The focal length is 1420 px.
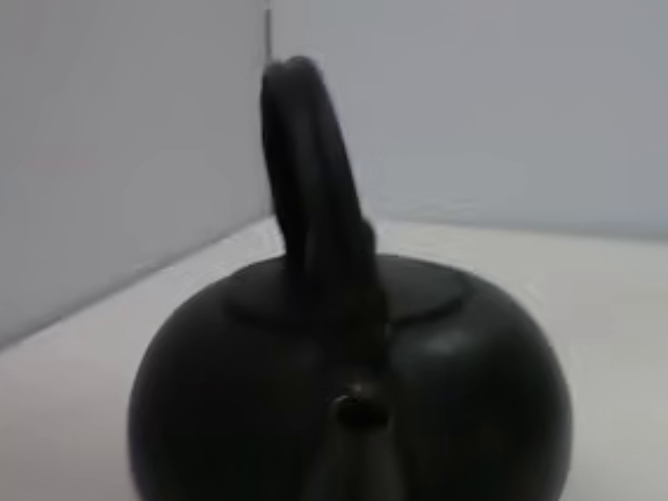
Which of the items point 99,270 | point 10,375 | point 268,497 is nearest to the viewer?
point 268,497

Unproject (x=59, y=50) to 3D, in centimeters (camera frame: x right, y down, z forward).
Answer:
(-12.9, -9.5, 67.1)

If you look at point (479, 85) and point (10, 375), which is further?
point (479, 85)

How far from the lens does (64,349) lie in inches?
25.75

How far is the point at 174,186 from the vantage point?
0.781 meters

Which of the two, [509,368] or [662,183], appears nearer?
[509,368]

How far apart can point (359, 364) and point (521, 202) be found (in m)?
0.476

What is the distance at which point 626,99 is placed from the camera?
0.798 metres

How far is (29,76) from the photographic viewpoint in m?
0.652

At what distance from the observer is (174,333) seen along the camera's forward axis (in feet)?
1.379

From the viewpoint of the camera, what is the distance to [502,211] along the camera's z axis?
846mm

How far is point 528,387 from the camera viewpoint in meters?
0.404

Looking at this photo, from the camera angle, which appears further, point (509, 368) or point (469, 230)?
point (469, 230)

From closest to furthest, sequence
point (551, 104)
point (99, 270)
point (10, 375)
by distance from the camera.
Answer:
point (10, 375) → point (99, 270) → point (551, 104)

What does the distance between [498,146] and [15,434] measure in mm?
381

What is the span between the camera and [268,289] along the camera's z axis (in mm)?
412

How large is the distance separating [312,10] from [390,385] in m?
0.511

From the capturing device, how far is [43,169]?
66.9cm

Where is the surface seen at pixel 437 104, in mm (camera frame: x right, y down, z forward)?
(61, -87, 843)

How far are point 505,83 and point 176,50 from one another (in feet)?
0.628

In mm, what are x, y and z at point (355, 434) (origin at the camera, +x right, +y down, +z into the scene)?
(5, 42, 324)

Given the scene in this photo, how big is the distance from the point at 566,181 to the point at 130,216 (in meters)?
0.255
